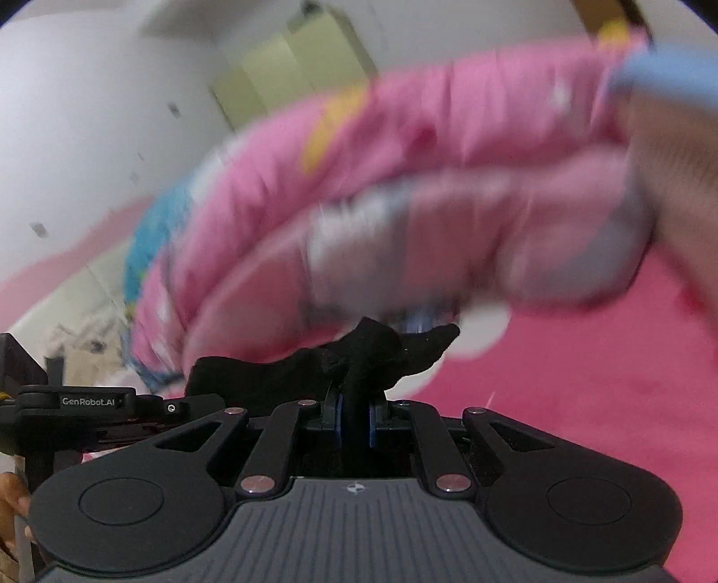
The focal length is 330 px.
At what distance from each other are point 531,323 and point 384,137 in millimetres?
278

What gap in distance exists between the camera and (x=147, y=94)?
1398 millimetres

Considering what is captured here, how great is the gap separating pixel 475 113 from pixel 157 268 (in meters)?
0.567

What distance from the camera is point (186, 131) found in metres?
1.663

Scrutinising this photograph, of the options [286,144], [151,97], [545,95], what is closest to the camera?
[545,95]

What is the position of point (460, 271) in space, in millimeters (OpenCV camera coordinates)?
(123, -42, 379)

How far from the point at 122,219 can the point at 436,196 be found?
4.801 ft

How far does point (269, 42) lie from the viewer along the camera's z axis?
1609 mm

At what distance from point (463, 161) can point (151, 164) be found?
5.653 ft

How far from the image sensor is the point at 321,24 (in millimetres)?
1502

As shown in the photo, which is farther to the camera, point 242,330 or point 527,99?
point 242,330

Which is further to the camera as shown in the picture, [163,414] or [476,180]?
[476,180]

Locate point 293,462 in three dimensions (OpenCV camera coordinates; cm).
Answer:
(-1.3, 3.3, 6.6)

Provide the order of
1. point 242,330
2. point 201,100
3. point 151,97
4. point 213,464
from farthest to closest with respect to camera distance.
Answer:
point 201,100, point 151,97, point 242,330, point 213,464

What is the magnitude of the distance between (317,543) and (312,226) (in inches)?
15.95

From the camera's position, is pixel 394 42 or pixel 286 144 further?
pixel 394 42

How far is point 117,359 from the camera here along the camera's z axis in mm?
625

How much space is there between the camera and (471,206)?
0.312m

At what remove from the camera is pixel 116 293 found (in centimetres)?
109.9

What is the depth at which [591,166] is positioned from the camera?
0.303m

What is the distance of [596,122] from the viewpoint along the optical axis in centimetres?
31.5

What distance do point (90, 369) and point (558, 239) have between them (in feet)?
3.097

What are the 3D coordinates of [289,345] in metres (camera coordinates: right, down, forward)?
(-0.107, 0.062, 0.534)
